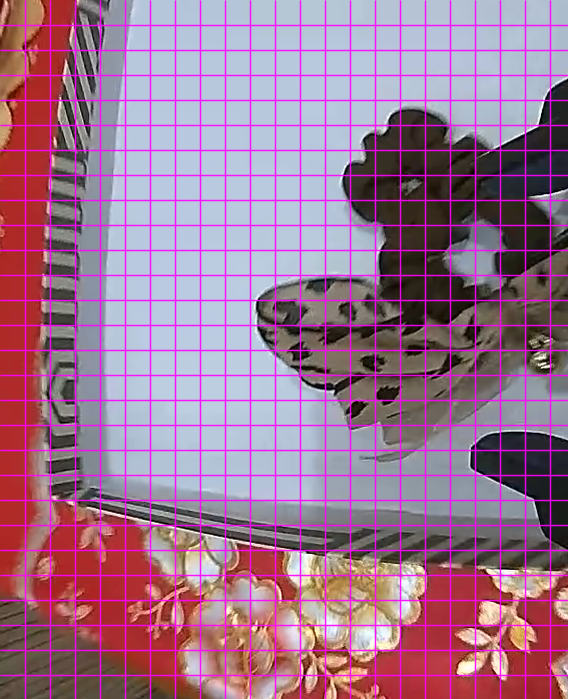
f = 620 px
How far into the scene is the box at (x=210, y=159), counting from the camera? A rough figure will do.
That's 25 cm.
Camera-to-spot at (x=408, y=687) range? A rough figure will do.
Estimated at 20 cm.
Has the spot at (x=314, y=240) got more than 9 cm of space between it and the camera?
yep
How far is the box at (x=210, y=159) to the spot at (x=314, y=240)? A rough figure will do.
Looks like 6 cm.
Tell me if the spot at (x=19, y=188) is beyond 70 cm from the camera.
nope
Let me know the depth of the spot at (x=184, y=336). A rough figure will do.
Around 25 cm.
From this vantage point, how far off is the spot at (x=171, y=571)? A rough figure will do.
26 cm from the camera.
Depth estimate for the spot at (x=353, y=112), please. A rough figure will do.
I'd say 22 cm.
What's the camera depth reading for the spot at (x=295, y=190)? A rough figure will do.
Roughly 23 cm from the viewpoint.
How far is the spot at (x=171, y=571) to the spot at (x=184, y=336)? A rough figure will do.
10 cm
